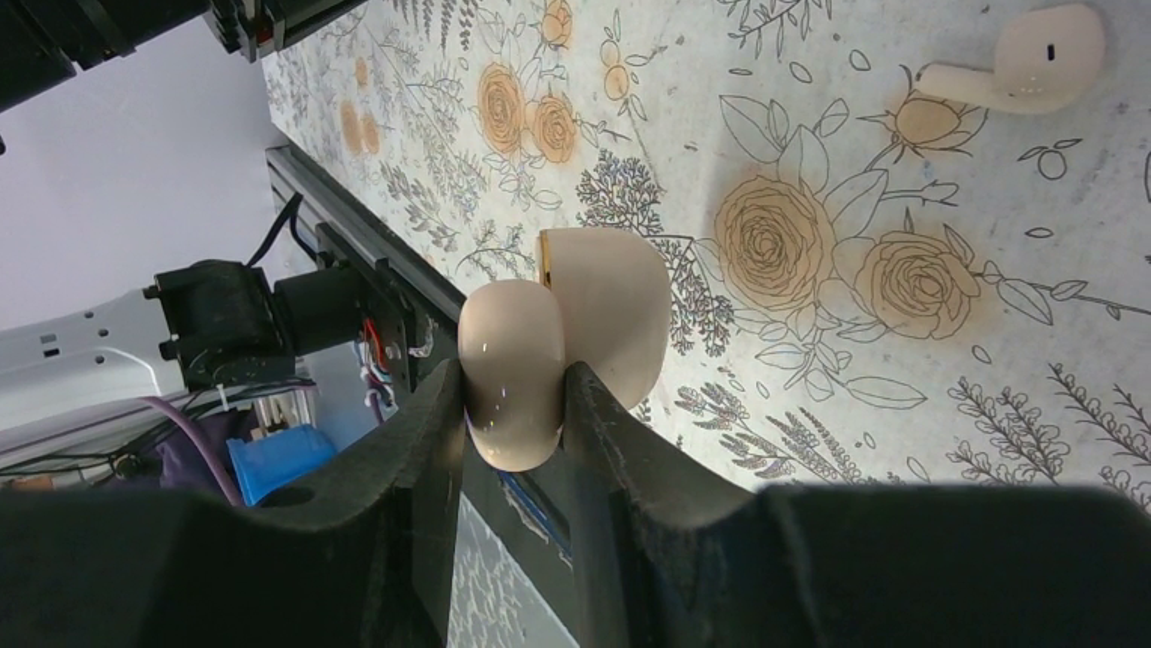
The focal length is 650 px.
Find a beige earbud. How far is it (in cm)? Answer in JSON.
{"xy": [1050, 45], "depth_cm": 11.5}
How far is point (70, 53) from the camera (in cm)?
23.4
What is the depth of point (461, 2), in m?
0.294
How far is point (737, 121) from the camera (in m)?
0.183
